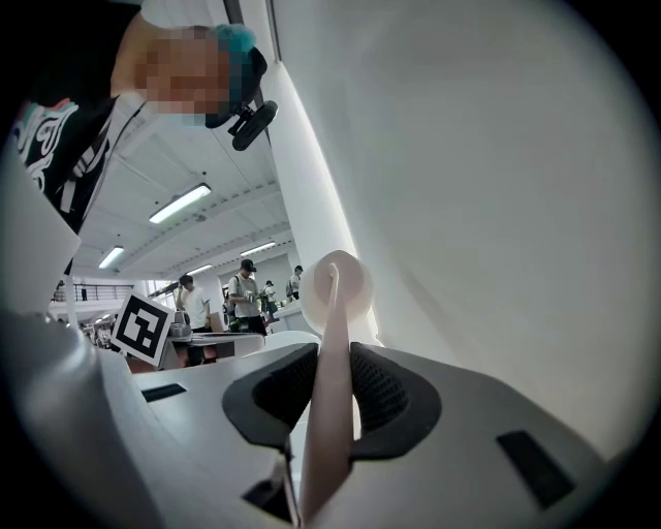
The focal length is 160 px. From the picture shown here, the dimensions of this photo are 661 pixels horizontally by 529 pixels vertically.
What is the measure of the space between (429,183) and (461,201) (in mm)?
41

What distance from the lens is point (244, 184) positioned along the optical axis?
8.197 ft

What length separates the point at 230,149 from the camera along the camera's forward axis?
1679mm

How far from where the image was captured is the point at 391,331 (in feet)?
1.12

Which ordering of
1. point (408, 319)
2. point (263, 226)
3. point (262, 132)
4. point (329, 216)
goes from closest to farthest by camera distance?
1. point (408, 319)
2. point (329, 216)
3. point (262, 132)
4. point (263, 226)

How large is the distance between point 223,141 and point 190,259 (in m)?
3.96

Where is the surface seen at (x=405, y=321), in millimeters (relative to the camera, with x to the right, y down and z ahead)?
(136, 106, 265)

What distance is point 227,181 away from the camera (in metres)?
2.25

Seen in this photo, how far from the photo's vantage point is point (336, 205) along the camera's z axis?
20.21 inches

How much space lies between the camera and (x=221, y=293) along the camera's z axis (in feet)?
13.51

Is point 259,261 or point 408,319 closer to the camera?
point 408,319

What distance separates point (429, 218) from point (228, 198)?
3601 mm

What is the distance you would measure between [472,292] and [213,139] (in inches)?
105.72

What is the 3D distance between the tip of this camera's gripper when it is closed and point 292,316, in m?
1.63

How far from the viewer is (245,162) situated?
79.78 inches

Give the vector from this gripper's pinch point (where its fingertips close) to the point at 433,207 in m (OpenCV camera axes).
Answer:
(0.109, -0.111, 0.029)

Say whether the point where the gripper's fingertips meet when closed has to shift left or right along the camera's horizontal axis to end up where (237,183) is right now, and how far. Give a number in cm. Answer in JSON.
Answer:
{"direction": "left", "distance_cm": 171.2}

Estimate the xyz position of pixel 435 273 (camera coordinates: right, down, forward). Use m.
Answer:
(0.119, 0.010, 0.160)

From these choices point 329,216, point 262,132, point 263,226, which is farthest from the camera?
point 263,226

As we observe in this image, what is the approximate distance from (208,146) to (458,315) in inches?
108.73

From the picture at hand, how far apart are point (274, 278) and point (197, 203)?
8.387 ft

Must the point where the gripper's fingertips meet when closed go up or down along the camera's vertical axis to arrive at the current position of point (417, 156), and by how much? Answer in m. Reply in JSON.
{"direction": "up", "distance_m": 0.164}

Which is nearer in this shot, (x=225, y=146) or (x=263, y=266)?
(x=225, y=146)

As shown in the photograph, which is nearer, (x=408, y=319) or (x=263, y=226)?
(x=408, y=319)

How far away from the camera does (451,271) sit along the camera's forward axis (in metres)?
0.13

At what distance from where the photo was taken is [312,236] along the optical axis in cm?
52.1

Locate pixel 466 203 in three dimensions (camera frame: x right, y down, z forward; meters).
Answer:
(0.108, -0.050, 0.098)
